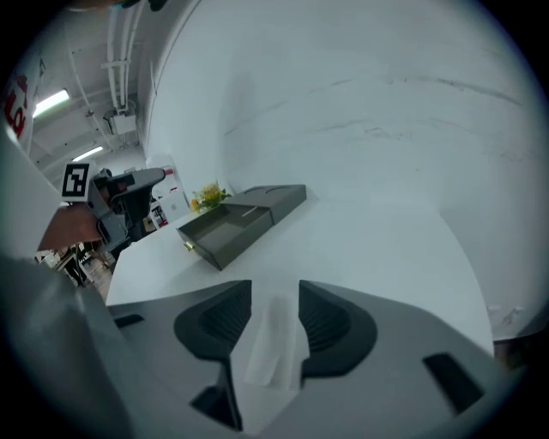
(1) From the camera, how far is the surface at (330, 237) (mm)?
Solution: 220 mm.
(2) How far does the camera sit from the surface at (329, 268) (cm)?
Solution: 16.3 cm.
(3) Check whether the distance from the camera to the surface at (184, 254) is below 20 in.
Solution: Yes.
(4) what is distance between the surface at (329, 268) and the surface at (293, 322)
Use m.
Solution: 0.085 m.
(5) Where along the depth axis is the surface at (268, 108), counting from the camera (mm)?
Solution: 333 mm.
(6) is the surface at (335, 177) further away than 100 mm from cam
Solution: Yes.
